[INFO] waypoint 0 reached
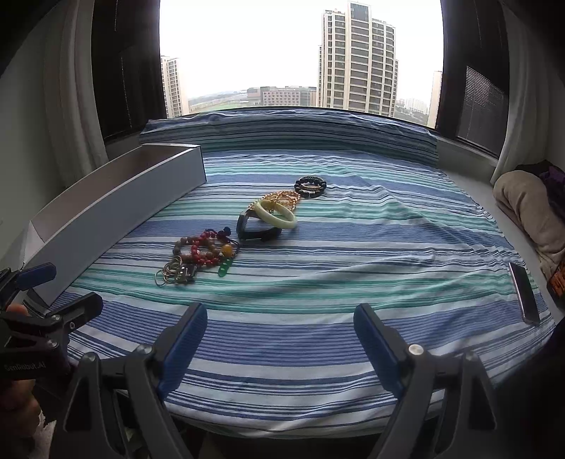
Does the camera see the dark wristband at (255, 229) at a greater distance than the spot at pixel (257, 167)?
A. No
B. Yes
A

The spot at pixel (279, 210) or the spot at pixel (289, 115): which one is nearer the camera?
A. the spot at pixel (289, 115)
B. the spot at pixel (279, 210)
B

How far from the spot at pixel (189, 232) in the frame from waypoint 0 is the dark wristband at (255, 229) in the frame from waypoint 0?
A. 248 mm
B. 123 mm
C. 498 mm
B

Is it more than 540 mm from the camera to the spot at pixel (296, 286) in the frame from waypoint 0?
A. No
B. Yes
A

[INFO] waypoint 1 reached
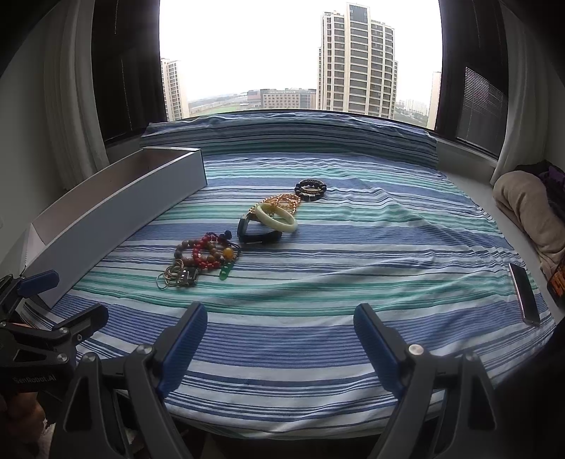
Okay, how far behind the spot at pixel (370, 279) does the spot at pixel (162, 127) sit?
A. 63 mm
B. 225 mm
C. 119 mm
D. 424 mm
D

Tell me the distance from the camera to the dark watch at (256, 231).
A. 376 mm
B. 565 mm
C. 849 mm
A

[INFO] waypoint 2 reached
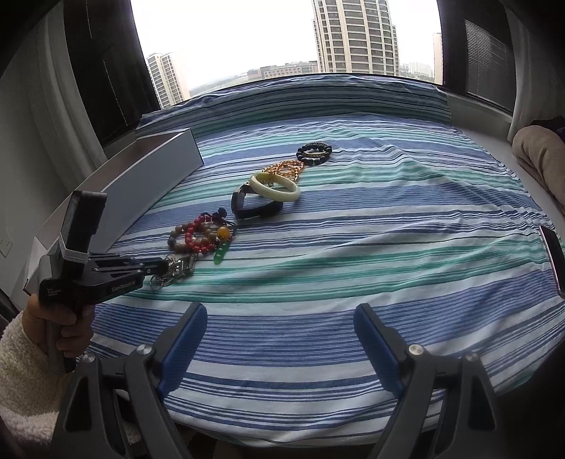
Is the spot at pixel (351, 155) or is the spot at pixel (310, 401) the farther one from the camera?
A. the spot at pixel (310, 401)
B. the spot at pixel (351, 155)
B

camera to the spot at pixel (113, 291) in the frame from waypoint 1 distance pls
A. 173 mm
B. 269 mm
B

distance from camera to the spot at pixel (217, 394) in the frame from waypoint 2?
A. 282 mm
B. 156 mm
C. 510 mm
B

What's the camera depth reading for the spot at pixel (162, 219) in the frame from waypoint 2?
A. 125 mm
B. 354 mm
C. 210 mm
B

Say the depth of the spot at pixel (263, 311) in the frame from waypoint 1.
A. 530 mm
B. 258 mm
B

